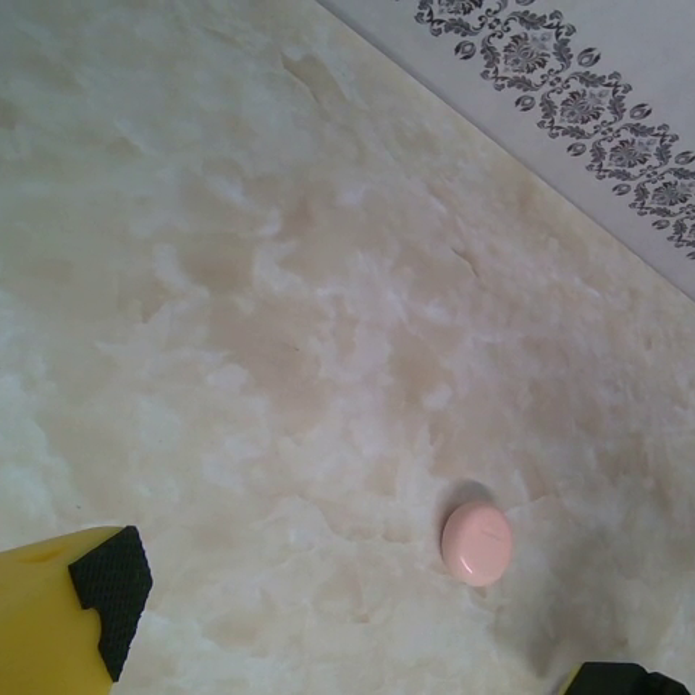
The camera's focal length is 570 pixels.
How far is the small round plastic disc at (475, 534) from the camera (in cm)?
32.8
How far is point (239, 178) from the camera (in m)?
0.310
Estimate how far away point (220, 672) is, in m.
0.256
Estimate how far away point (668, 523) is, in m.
0.496
